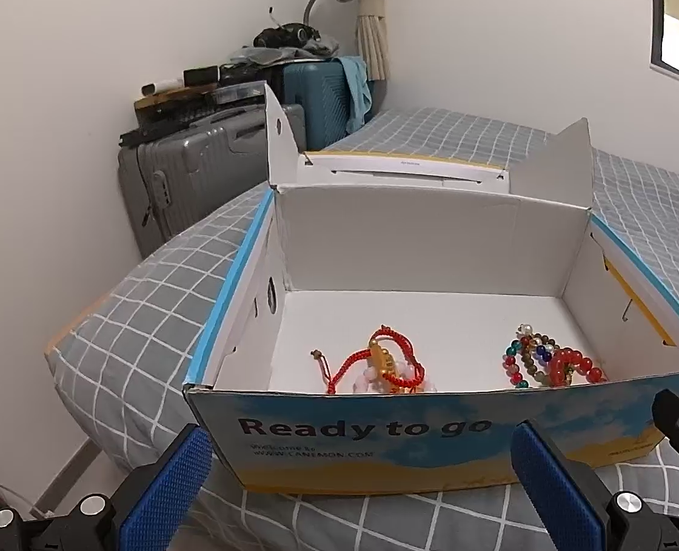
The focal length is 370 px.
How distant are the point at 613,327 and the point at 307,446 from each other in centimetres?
30.5

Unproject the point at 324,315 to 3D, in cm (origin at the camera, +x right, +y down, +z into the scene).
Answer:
(-1.5, 3.9, 36.6)

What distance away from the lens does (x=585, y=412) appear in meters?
0.160

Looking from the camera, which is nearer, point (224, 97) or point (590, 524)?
point (590, 524)

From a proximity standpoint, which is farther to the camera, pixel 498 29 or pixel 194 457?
pixel 498 29

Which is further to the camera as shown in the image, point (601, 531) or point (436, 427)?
point (436, 427)

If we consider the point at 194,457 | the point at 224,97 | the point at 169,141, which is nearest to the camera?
the point at 194,457

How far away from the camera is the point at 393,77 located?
1.278 metres

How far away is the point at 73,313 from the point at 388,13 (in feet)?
4.546

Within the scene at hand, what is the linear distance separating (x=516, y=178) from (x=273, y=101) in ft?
1.287

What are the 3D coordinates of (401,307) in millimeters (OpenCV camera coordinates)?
(63, 32, 375)

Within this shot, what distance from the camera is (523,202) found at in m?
0.334

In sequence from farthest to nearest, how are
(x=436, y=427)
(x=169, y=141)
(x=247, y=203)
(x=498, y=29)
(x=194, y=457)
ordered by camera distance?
(x=498, y=29) > (x=169, y=141) > (x=247, y=203) > (x=436, y=427) > (x=194, y=457)

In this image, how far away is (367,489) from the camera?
211 mm

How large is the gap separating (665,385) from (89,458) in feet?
3.765

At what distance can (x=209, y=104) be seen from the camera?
0.820m

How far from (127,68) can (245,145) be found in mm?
380

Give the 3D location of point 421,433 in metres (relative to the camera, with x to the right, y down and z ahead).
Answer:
(0.039, 0.076, 0.166)

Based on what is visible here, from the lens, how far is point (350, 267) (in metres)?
0.382

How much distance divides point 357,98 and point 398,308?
3.097 ft

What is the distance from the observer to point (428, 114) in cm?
120.4

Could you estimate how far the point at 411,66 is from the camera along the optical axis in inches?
48.05

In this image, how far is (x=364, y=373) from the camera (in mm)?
295
